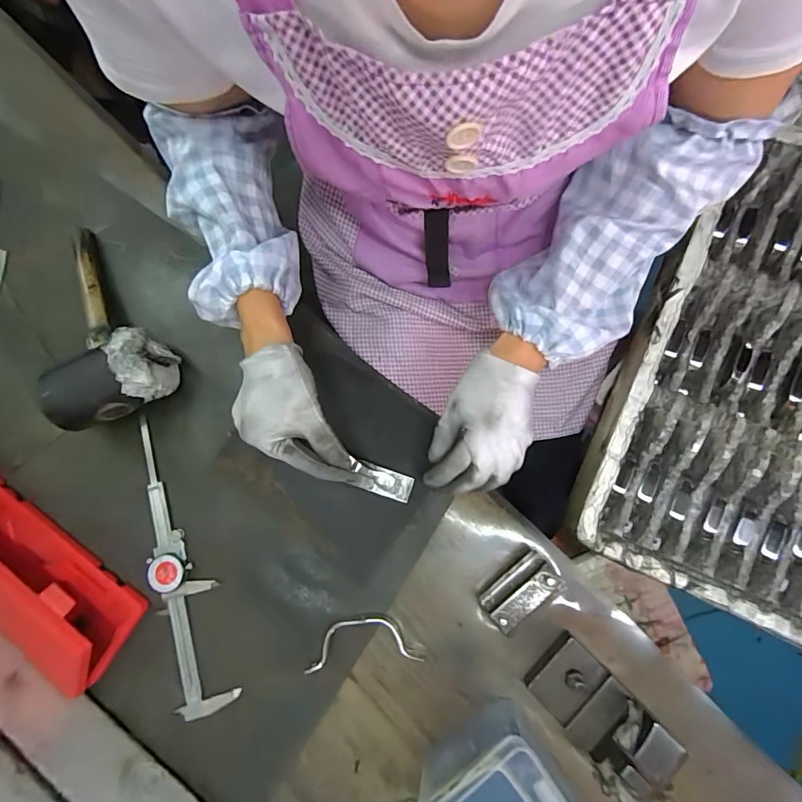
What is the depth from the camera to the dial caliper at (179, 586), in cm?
44.7
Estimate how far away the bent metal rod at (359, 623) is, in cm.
41.8
